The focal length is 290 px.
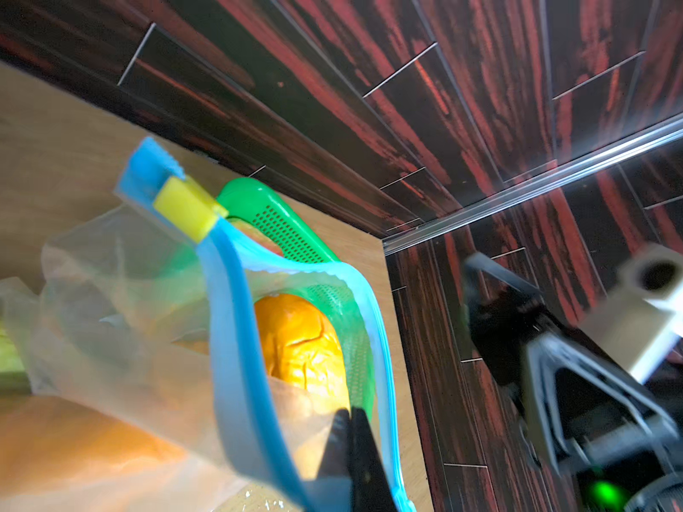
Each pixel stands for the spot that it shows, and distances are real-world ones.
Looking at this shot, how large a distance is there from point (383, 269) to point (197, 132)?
62.3cm

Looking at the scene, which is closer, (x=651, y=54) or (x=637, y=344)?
(x=637, y=344)

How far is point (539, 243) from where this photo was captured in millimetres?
696

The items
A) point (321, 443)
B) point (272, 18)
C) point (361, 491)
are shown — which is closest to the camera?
point (361, 491)

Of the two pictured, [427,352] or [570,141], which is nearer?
[570,141]

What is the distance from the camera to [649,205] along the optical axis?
58.8 cm

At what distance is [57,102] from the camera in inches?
13.67

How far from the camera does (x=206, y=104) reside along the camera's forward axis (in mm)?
393

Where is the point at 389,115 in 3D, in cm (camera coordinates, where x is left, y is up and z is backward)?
(-7.6, 20.9, -45.7)

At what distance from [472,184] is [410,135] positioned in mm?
277

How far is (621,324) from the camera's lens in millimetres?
192

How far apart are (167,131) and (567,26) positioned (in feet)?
1.818

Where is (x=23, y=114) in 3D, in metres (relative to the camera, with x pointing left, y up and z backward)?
(0.346, 0.144, -0.318)

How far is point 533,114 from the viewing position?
1.648ft

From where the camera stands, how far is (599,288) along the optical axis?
2.004ft

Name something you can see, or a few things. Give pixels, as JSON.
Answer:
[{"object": "zip-top bag", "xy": [123, 288]}]

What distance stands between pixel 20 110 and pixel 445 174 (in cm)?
66.5

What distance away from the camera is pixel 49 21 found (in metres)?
0.283
